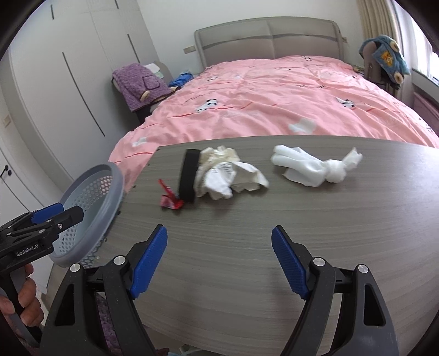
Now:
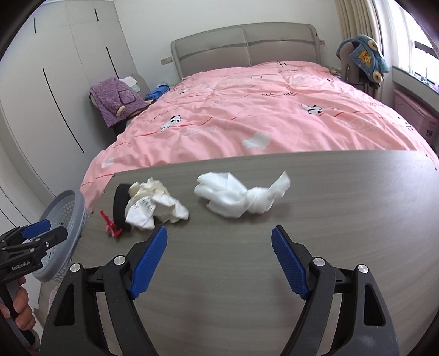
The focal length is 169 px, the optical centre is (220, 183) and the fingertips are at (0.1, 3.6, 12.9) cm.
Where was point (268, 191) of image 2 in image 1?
[343, 163]
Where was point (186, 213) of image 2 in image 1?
[266, 181]
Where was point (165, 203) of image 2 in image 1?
[247, 169]
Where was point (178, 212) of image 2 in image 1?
[260, 179]
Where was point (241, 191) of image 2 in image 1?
[320, 161]
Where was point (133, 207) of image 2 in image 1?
[211, 172]
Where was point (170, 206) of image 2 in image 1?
[252, 173]
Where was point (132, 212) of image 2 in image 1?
[210, 176]
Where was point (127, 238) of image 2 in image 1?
[190, 210]
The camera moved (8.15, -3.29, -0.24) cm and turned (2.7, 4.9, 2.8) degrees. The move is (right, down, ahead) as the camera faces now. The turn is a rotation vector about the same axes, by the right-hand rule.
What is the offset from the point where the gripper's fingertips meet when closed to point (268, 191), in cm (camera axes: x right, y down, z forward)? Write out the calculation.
Same point in image 1: (343, 163)
Lens distortion: too large to triangulate
Depth ≈ 17.9 cm
Right of the camera ≈ 5.3 cm
Down from the camera ≈ 0.9 cm
From the fingertips = (right, down, depth) − fingertips = (5.3, 0.9, 17.9) − (0.1, 3.6, 12.9) = (5.2, -2.7, 5.0) cm
Between the fingers? no
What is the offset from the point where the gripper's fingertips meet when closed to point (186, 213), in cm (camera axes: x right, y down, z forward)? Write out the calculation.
Same point in image 1: (266, 181)
Lens distortion: small
With the camera's turn undone = (266, 181) rotated by (-2.7, -4.9, -2.8) degrees = (251, 187)
Parallax in x = 251 − 186 = 65 px
Pixels from centre = 251 − 220 = 31 px
Depth = (focal length × move right − pixels from centre × move ahead) ÷ parallax = (169 × 8.15 − 31 × (-0.24)) ÷ 65 = (1377.35 − (-7.44)) ÷ 65 = 1384.79 ÷ 65 = 21.3 cm
Right of the camera = (x − centre x) × depth ÷ focal length = (186 − 220) × 21.3 ÷ 169 = -4.3 cm
Down from the camera = (y − centre y) × depth ÷ focal length = (213 − 183) × 21.3 ÷ 169 = 3.8 cm
From the fingertips = (right, down, depth) − fingertips = (-4.3, 3.8, 21.3) − (0.1, 3.6, 12.9) = (-4.4, 0.2, 8.4) cm
Between the fingers? no
